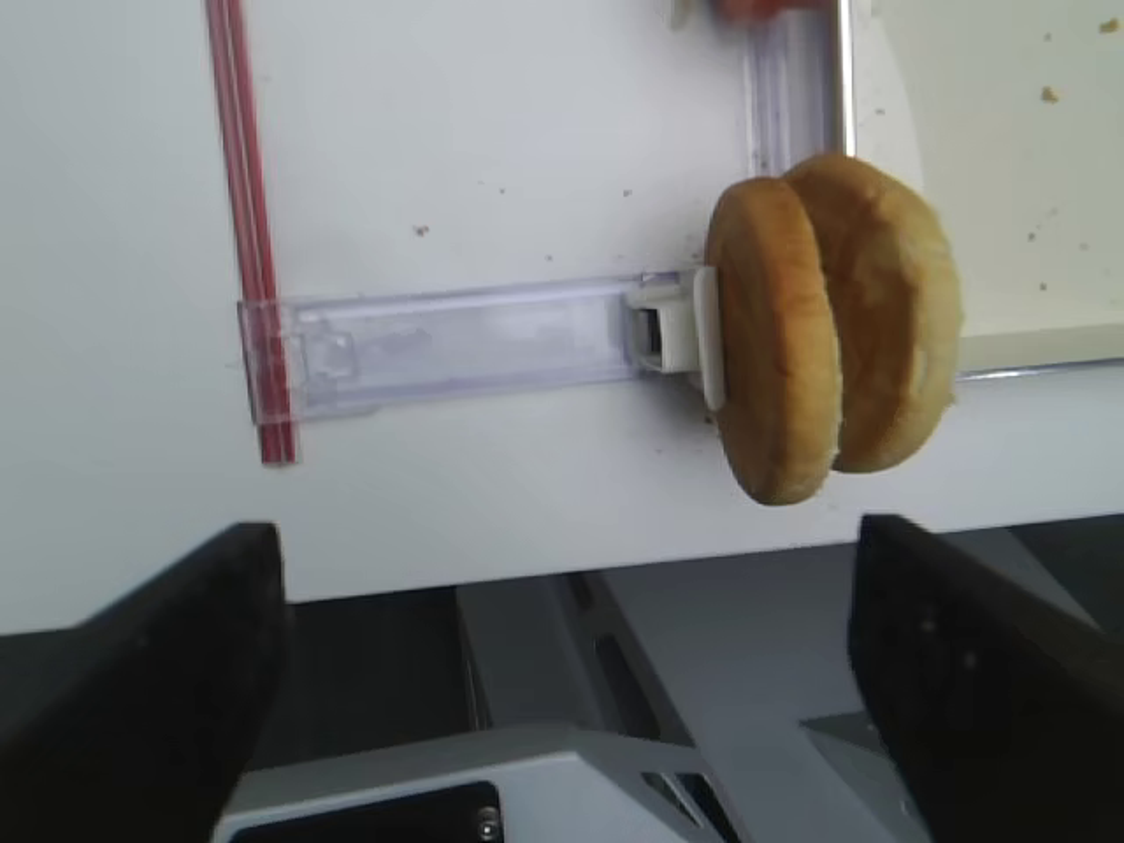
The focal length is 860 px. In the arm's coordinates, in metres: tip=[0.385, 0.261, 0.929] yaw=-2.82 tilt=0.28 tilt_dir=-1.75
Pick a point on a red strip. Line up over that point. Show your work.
Red strip: at (255, 290)
Spot straight below the gripper: (493, 402)
Error right in the image ≈ -0.074 m
Error up in the image ≈ 0.037 m
Image right, in the arm's axes = (cos(yaw), sin(yaw)) = (cos(-2.82), sin(-2.82)) = (-0.949, -0.316)
Image up, in the arm's axes = (-sin(yaw), cos(yaw)) = (0.316, -0.949)
Move = error right × image right + error up × image up = -0.074 × (-0.949, -0.316) + 0.037 × (0.316, -0.949) = (0.082, -0.012) m
Goal = tip + move = (0.385, 0.261) + (0.082, -0.012) = (0.467, 0.249) m
Length of the move = √(0.082² + (-0.012)²) = 0.083 m
Already lined up (within 0.02 m)? 0.083 ≥ 0.02, so no
